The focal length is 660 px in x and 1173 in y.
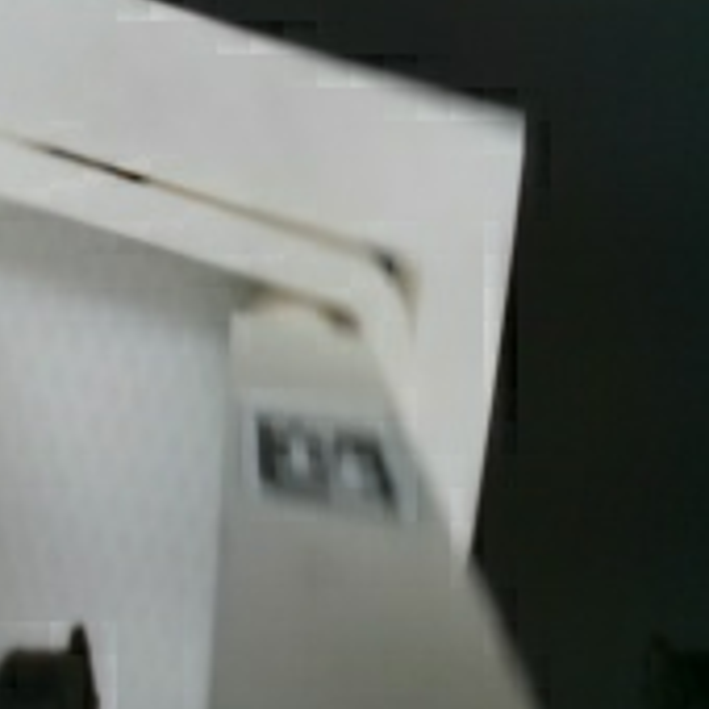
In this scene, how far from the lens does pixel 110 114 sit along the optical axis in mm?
137

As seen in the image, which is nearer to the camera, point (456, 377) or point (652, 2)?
point (456, 377)

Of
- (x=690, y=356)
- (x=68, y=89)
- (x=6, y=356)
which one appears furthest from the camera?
(x=690, y=356)

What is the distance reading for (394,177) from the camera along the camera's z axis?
147mm

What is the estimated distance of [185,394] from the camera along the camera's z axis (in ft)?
0.565

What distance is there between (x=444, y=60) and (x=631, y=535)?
3.82 inches

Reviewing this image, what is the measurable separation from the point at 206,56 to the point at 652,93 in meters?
0.121

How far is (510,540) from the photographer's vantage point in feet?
0.636

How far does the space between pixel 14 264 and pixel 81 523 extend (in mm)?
41

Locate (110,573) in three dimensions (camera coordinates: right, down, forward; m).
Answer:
(-0.066, 0.033, 0.175)

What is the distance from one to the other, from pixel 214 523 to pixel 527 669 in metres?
0.096

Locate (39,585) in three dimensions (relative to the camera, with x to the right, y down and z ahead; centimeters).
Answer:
(-8.4, 3.5, 17.3)

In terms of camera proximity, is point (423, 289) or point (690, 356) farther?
point (690, 356)

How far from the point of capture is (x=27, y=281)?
163 mm

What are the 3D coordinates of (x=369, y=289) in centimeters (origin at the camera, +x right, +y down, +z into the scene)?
(0.3, -0.8, 14.9)

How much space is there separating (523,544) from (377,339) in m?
0.070

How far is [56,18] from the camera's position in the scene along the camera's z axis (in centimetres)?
13.3

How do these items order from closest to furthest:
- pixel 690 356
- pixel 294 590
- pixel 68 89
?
pixel 294 590
pixel 68 89
pixel 690 356

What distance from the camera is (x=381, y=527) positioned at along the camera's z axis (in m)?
0.085

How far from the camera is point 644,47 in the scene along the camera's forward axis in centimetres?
18.2

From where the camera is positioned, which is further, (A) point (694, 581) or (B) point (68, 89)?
(A) point (694, 581)

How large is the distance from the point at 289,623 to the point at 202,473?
0.355 ft

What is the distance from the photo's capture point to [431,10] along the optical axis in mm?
172
